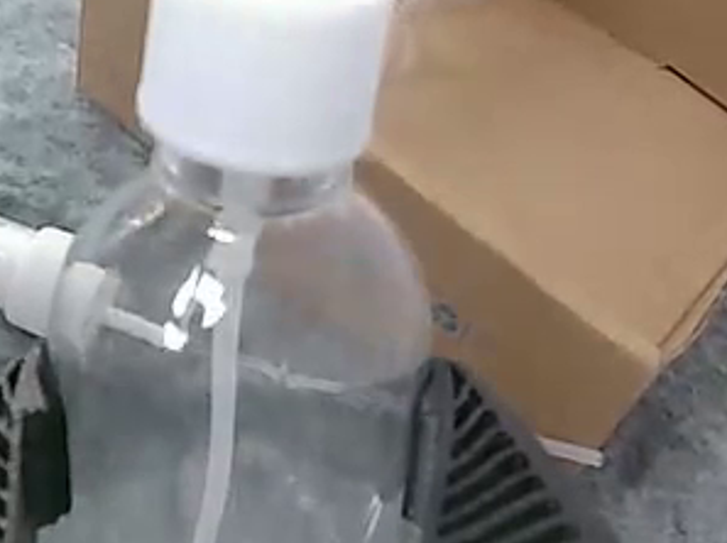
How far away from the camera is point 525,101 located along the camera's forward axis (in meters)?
0.323

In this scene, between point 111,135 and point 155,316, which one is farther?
point 111,135

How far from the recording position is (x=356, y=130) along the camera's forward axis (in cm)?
10.8

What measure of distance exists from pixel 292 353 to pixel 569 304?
0.105 metres

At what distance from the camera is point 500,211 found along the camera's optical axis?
0.971ft

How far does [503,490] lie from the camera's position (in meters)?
0.109

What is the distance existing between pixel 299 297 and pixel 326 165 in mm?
16

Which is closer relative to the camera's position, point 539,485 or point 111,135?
point 539,485

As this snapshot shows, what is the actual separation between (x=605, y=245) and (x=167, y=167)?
0.207 meters

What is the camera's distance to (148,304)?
11.6 centimetres

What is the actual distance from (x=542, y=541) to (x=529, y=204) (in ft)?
0.669

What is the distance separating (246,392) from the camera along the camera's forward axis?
0.119m

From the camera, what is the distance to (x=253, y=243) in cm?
11.2

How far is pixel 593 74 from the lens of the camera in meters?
0.337

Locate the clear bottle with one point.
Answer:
(265,309)

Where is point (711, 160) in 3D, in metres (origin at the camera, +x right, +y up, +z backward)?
(0.101, 0.033, -0.327)

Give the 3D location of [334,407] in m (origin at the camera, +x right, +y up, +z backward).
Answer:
(-0.003, -0.015, -0.122)

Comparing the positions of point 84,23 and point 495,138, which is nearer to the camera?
point 84,23
